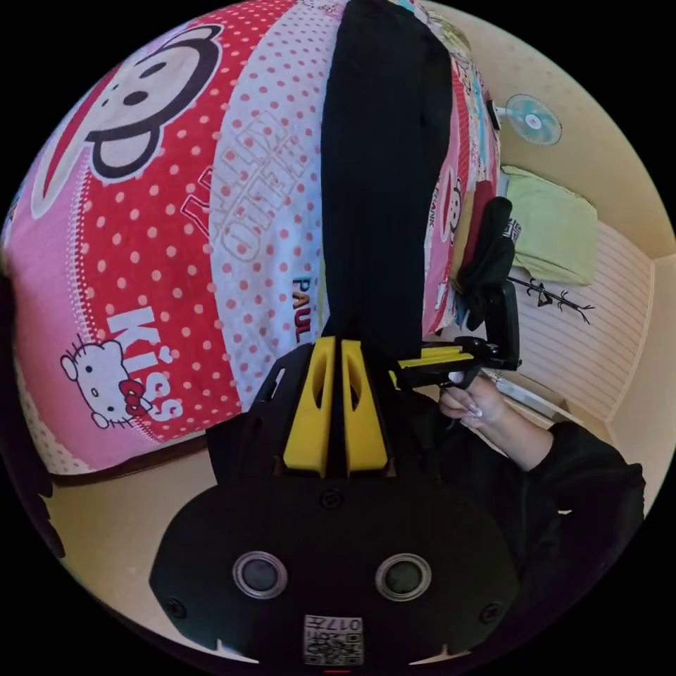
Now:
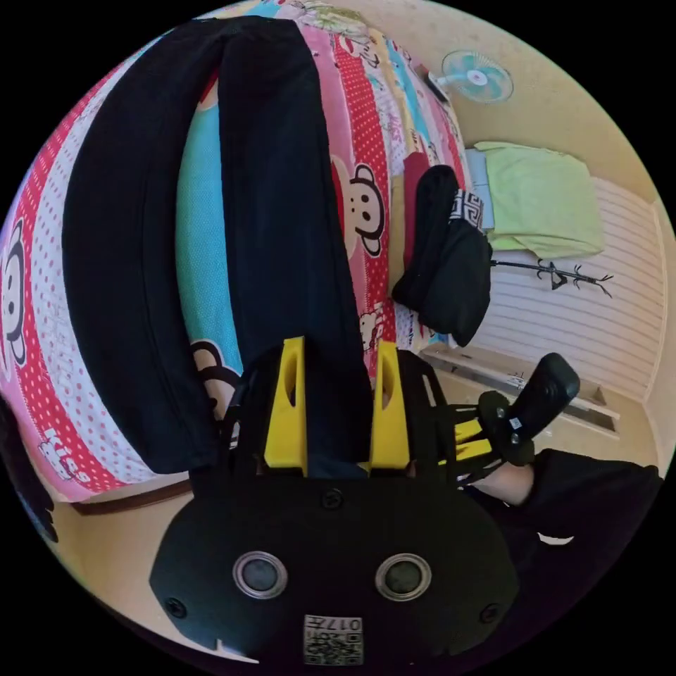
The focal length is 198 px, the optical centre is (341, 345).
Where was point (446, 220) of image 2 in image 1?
[499, 236]
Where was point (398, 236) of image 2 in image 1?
[462, 236]
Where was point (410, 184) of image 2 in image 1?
[479, 203]
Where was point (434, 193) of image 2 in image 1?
[496, 215]
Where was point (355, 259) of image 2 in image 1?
[445, 245]
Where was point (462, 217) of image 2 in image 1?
[510, 237]
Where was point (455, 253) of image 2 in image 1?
[500, 261]
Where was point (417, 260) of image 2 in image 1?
[476, 258]
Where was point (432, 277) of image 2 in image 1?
[482, 273]
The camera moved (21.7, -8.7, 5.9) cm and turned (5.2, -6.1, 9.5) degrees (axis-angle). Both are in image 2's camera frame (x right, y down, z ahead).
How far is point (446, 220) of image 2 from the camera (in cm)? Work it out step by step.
Same point in image 1: (499, 236)
Lens distortion: too large to triangulate
Estimated depth ≈ 31.1 cm
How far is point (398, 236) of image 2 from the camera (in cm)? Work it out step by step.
Same point in image 1: (462, 236)
Lens distortion: too large to triangulate
Estimated depth ≈ 37.7 cm
